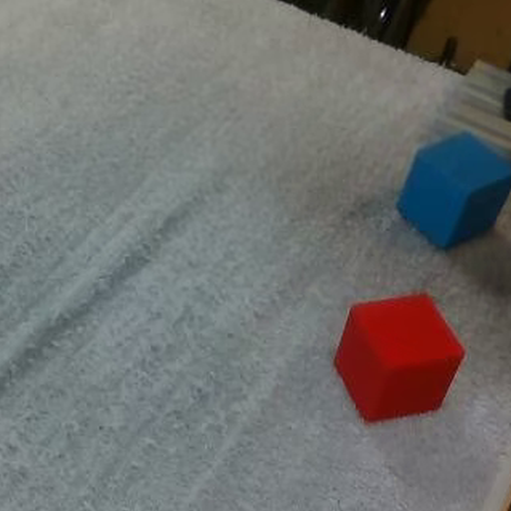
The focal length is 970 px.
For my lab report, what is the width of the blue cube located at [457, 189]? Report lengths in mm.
approx. 55 mm
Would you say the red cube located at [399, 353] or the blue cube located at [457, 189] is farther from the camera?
the blue cube
